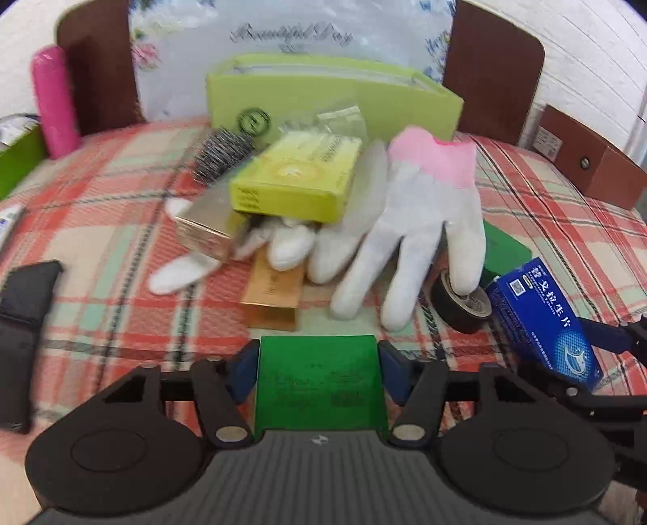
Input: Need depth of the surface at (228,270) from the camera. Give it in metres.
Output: 0.200 m
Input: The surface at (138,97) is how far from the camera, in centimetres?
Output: 35.1 cm
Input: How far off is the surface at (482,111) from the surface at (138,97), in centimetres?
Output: 58.2 cm
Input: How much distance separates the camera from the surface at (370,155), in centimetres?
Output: 21.4 cm
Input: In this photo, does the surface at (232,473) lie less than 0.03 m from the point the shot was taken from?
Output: No
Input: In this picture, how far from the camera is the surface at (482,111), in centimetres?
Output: 42.3 cm
